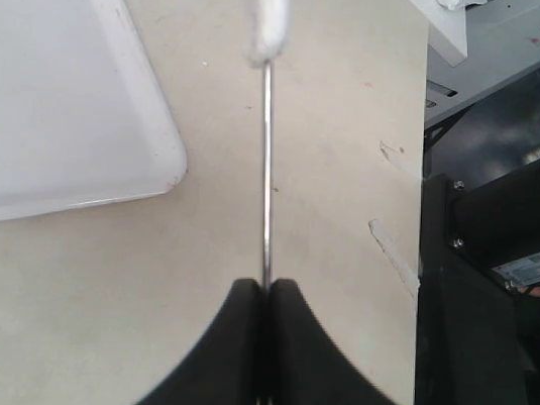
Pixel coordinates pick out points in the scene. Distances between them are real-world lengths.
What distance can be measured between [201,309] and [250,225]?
0.07 meters

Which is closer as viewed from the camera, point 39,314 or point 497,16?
point 39,314

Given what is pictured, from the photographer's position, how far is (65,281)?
245 mm

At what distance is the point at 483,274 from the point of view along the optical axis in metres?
0.44

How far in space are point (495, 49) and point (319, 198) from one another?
4.190 ft

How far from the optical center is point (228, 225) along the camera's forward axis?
0.32 meters

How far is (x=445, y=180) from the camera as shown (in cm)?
47.3

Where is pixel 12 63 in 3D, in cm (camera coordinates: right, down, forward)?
(-14.6, -7.9, 27.8)

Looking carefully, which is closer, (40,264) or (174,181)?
(40,264)

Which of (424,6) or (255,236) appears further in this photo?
(424,6)

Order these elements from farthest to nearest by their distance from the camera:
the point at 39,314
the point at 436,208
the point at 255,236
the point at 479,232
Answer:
the point at 436,208
the point at 479,232
the point at 255,236
the point at 39,314

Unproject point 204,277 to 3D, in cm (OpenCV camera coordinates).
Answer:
(-3.9, 4.4, 29.5)

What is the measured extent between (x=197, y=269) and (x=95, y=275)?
0.06 m

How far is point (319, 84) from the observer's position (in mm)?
463

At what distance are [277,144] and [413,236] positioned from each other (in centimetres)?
15.4

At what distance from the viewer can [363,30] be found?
1.873ft

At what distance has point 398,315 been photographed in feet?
1.26

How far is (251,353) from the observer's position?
0.09 metres

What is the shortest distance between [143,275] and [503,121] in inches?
128.81

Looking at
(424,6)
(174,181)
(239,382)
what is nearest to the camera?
(239,382)

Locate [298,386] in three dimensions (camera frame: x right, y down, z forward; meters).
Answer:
(0.004, 0.027, 0.074)

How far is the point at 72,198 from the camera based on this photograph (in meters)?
0.26

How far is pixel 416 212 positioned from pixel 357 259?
0.361 feet
